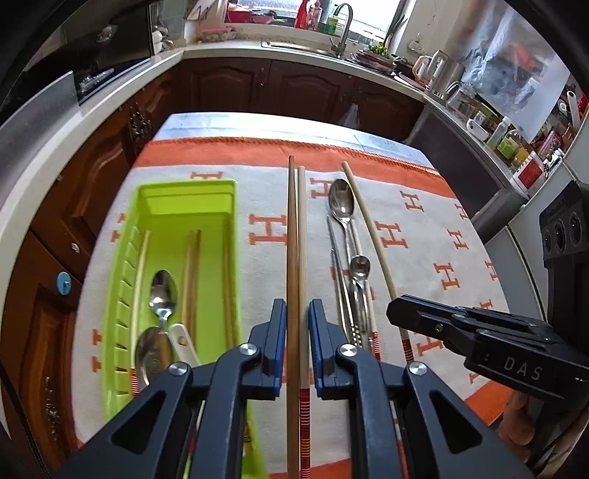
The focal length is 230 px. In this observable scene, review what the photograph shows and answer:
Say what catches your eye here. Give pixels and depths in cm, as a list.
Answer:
- green tray (122, 331): 14.5 cm

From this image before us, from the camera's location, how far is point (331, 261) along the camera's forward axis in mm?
258

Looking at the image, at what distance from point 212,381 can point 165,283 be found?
156mm

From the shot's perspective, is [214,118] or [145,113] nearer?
[214,118]

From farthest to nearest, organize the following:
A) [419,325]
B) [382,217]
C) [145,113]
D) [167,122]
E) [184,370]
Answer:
[145,113] > [167,122] > [382,217] > [419,325] > [184,370]

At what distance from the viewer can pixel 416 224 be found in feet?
1.10

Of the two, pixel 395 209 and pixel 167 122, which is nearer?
pixel 395 209

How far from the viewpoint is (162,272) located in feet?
0.63

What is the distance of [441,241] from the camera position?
1.077 feet

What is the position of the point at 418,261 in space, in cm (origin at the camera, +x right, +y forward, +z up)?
(17.9, 28.9, -1.7)

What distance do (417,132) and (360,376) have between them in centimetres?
118.2

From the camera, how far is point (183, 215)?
0.25 metres

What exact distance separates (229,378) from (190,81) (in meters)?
1.00

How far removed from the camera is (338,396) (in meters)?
0.07

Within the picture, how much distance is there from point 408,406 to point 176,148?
1.361 ft

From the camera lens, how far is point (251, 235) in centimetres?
25.5

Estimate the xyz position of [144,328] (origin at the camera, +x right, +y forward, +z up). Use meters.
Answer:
(-0.140, 0.170, -0.074)

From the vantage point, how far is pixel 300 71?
27.29 inches
